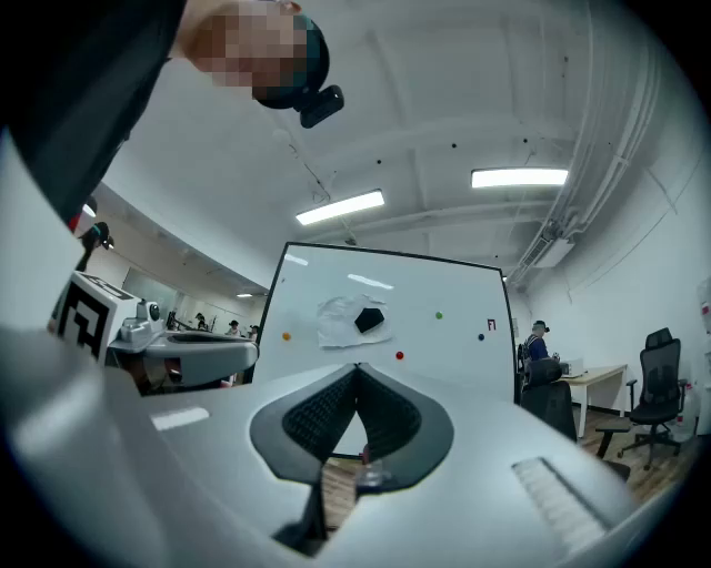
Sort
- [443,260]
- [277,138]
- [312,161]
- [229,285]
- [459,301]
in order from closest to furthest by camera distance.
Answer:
1. [459,301]
2. [443,260]
3. [277,138]
4. [312,161]
5. [229,285]

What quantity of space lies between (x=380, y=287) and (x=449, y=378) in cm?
48.4

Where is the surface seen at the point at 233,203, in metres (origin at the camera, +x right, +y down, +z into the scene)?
(-2.479, -1.564, 2.734)

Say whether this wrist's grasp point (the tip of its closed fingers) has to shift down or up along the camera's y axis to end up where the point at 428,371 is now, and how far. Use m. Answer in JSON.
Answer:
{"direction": "down", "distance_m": 0.304}

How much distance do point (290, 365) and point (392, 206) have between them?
2.998 m

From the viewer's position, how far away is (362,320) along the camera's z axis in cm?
63.2

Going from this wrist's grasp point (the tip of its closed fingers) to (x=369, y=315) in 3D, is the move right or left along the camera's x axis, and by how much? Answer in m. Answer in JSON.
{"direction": "right", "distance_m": 0.054}

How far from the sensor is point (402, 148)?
193.0 centimetres

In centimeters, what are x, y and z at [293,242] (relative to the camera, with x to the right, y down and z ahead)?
(-33.3, -20.5, 83.5)

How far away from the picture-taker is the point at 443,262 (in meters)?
0.801

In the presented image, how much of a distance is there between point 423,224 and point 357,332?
9.441ft

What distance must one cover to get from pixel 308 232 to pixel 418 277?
3.225m

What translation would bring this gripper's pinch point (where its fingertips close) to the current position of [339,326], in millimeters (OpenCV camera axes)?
(-65, 129, 546)

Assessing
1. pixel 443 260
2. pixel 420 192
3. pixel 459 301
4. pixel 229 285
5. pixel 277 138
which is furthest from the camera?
pixel 229 285

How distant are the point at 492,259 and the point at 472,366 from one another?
404.8cm

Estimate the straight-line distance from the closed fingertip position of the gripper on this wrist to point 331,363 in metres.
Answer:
0.563

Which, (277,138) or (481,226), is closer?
(277,138)

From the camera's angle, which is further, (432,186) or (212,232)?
(212,232)

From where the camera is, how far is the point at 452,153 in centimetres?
182.8

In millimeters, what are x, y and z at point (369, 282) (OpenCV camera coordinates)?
(54, 5, 746)

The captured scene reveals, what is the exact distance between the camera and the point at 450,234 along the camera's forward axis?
304.6 cm

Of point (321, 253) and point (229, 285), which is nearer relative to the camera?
point (321, 253)

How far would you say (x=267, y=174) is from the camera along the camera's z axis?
2237 mm

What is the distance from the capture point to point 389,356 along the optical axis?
0.612m

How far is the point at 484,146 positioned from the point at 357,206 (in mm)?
2035

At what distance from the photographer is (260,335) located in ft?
2.073

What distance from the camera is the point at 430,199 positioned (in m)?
2.576
